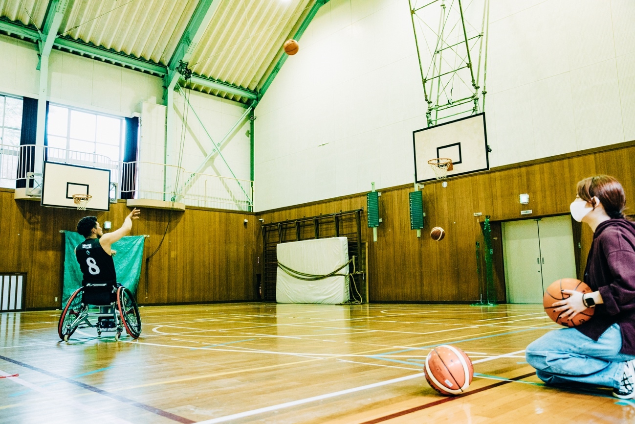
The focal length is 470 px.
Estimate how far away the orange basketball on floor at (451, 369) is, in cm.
240.6
